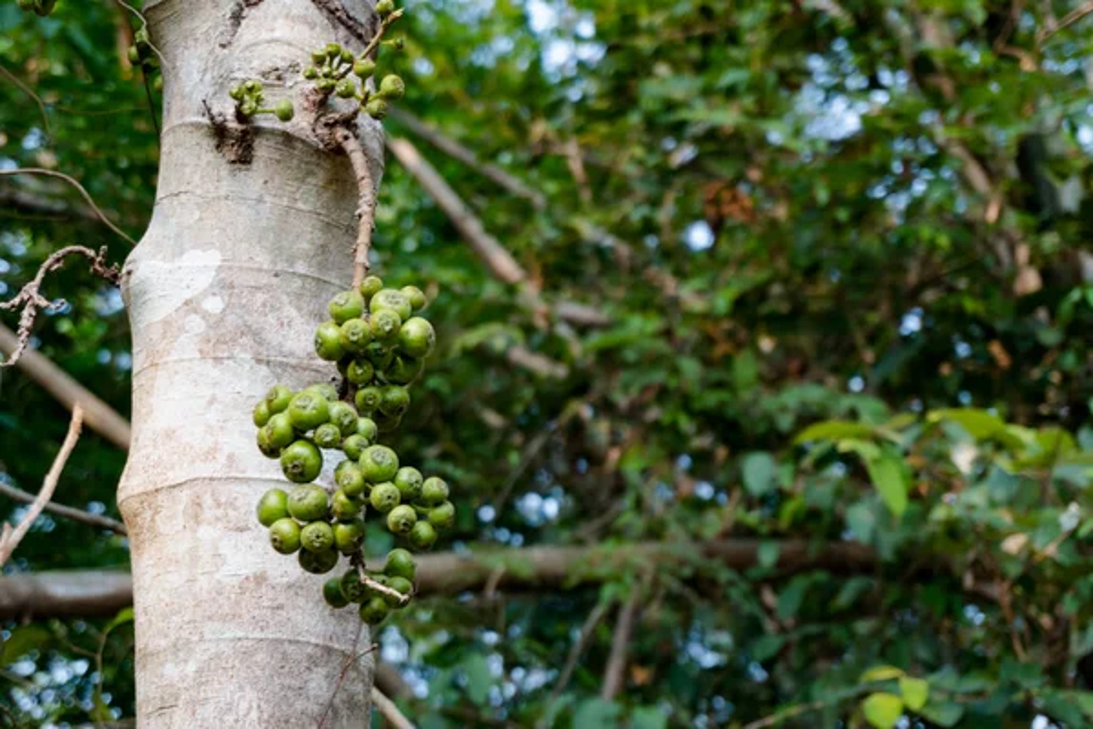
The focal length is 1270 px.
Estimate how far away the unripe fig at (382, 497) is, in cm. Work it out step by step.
Edges: (368, 497), (401, 497)
Actual span ≈ 2.7 cm
Span in the image = 401 − 368 = 33 px
Depth = focal length × actual span / span in the image = 1270 × 2.7 / 33 = 103.9 cm
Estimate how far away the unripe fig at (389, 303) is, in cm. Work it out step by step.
Edges: (370, 299), (412, 312)
Actual span ≈ 3.8 cm
Span in the image = √((412 − 370)² + (312 − 299)²) = 44 px
Depth = focal length × actual span / span in the image = 1270 × 3.8 / 44 = 109.7 cm
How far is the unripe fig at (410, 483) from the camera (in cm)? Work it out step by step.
Edges: (407, 466), (407, 501)
Actual span ≈ 3.0 cm
Span in the image = 501 − 466 = 35 px
Depth = focal length × actual span / span in the image = 1270 × 3.0 / 35 = 108.9 cm
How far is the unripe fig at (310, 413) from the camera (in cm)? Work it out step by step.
Edges: (305, 388), (305, 432)
Actual span ≈ 3.6 cm
Span in the image = 432 − 388 = 44 px
Depth = focal length × actual span / span in the image = 1270 × 3.6 / 44 = 103.9 cm
